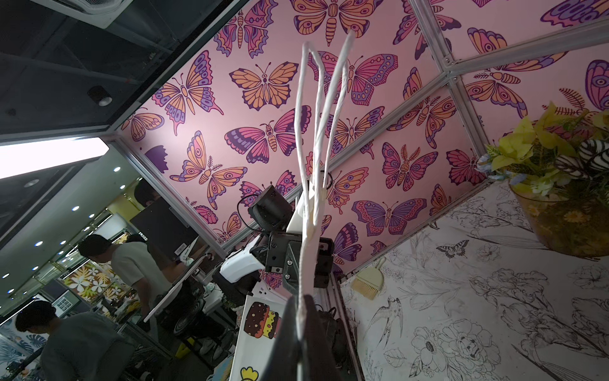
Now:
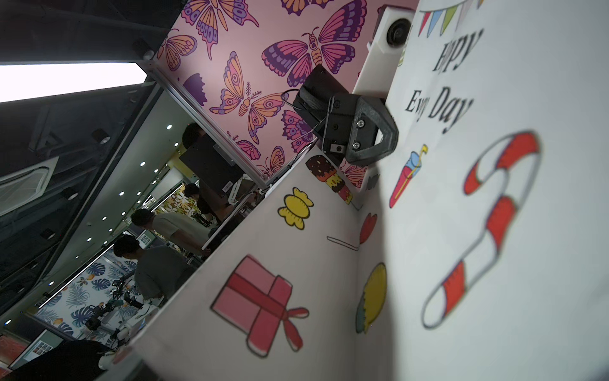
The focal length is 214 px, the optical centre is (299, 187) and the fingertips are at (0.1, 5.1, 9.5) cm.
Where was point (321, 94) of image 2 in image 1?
[270, 211]
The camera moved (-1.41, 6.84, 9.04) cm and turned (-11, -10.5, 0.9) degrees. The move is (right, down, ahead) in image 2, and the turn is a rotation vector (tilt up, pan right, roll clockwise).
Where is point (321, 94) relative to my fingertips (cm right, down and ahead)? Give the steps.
Same point in image 1: (270, 211)
Lens distortion: small, but non-square pixels can throw off triangulation
Depth by eye ~ 28.9 cm
Right of the camera ~ 3.0 cm
Down from the camera ~ -11.6 cm
Offset = (right, down, depth) - fingertips = (3.0, -11.6, 28.9) - (0.1, 5.1, 9.5) = (2.9, -16.7, 19.4) cm
Is that point where the fingertips would close? no
